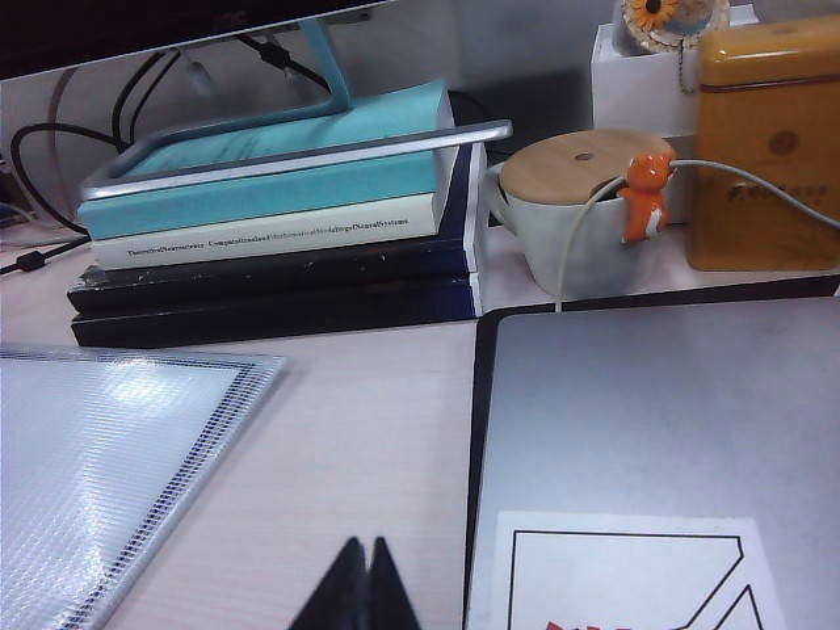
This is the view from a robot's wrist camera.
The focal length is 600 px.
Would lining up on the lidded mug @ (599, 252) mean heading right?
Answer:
yes
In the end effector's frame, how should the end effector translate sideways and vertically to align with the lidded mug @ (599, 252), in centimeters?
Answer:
right: 10.4 centimeters, then down: 7.1 centimeters
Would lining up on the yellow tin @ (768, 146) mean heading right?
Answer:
yes
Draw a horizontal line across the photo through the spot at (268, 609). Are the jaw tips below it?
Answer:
no
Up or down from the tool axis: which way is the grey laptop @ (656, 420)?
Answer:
down
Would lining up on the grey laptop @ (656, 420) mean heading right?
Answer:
yes
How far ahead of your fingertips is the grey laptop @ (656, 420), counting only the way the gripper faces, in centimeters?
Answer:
13.4 centimeters
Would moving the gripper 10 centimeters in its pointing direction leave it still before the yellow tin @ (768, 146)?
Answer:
yes
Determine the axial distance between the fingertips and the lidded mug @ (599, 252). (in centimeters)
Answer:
25.7 centimeters
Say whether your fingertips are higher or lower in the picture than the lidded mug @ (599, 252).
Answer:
lower
